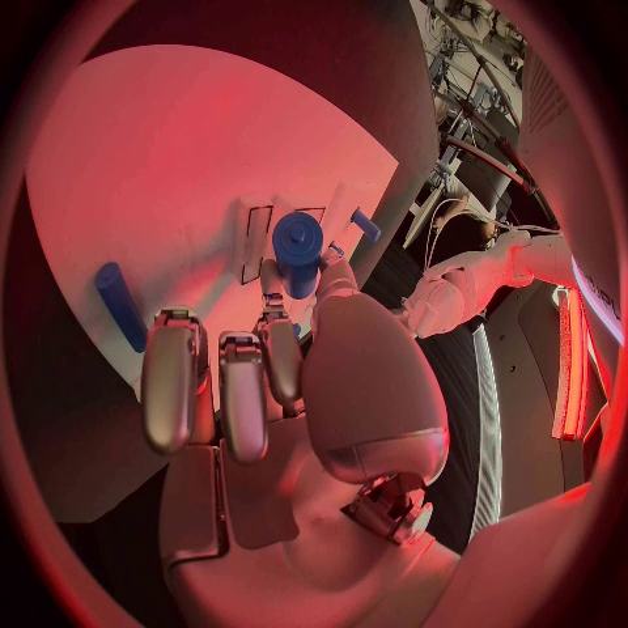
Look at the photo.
farther of the spot at (x=442, y=370) and the spot at (x=306, y=190): the spot at (x=442, y=370)
the spot at (x=385, y=187) observed depth: 0.262 m
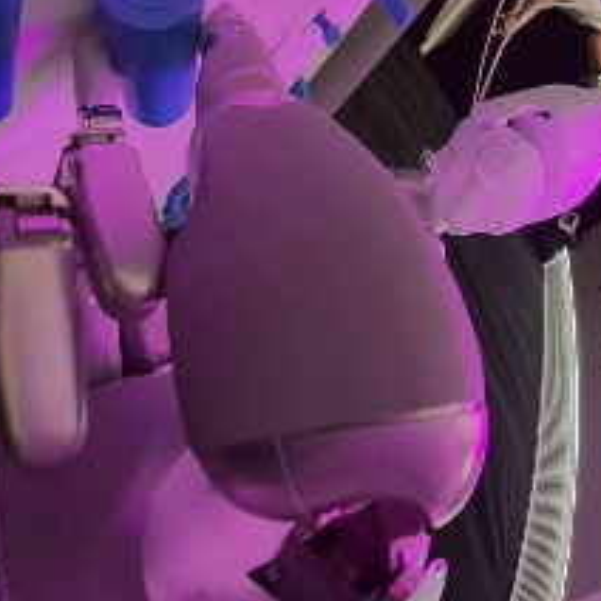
farther of the spot at (x=267, y=12) and the spot at (x=83, y=15): the spot at (x=267, y=12)
the spot at (x=491, y=361) observed depth: 1.856 m
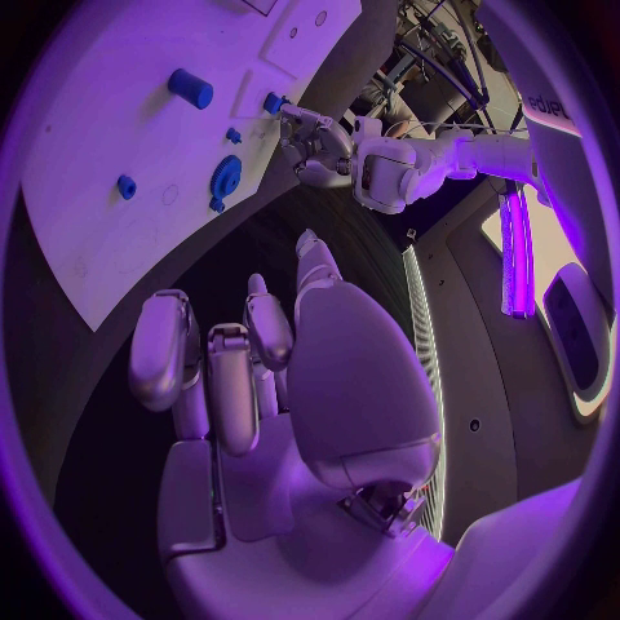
farther of the spot at (x=190, y=200) and the spot at (x=186, y=185): the spot at (x=190, y=200)
the spot at (x=255, y=136) observed depth: 0.224 m
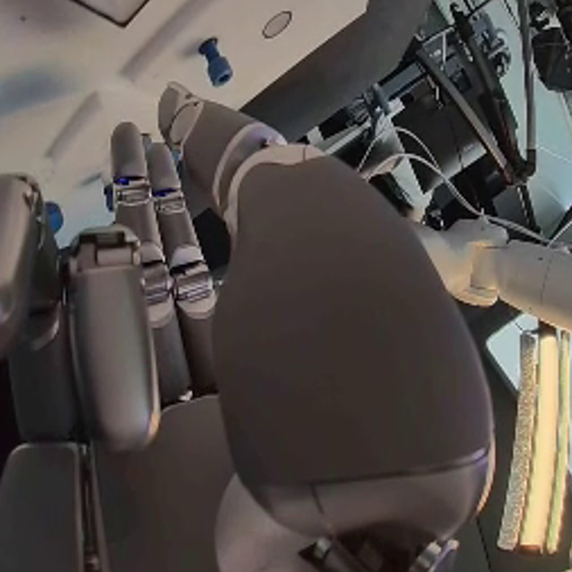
farther of the spot at (x=50, y=66) and the spot at (x=21, y=145): the spot at (x=21, y=145)
the spot at (x=390, y=37) observed depth: 0.353 m
